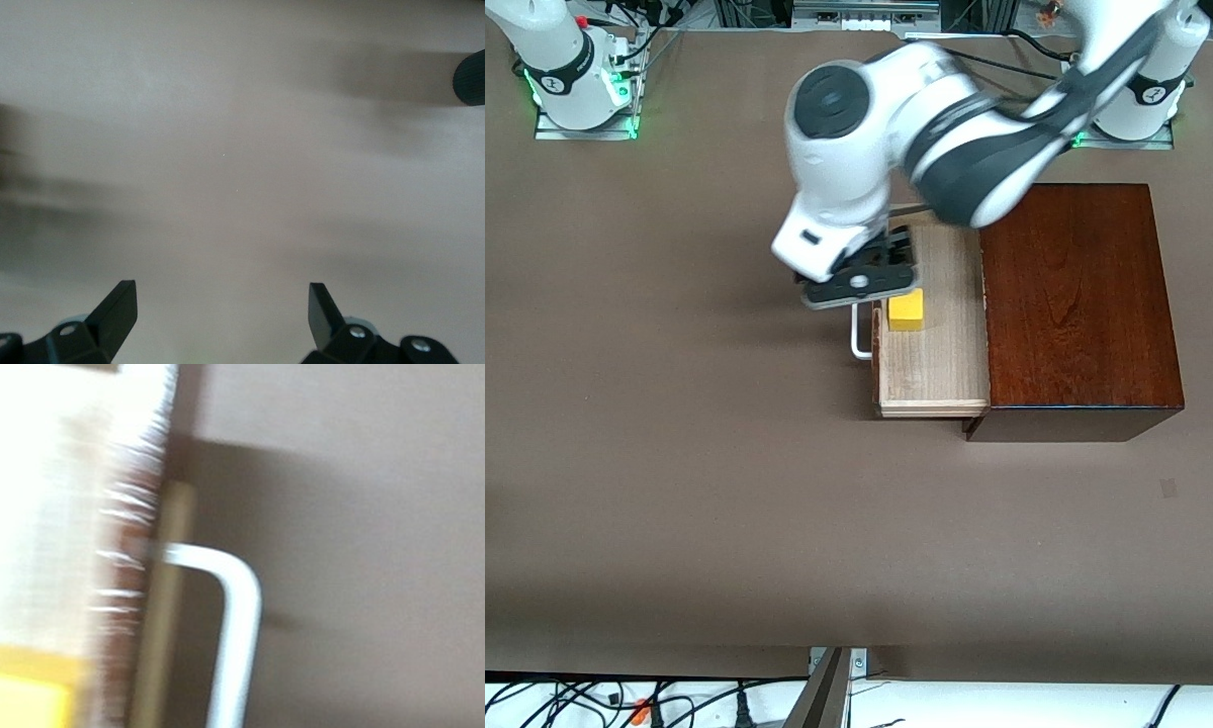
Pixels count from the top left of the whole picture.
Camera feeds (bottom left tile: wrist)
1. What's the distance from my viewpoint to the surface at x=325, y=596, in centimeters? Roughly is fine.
35 cm
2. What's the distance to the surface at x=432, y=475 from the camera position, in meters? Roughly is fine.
0.35 m
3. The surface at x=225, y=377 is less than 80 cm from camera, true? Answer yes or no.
yes
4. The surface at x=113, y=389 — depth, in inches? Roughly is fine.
10 in
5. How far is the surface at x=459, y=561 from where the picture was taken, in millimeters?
344 mm
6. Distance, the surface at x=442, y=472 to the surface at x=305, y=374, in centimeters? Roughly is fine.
9 cm
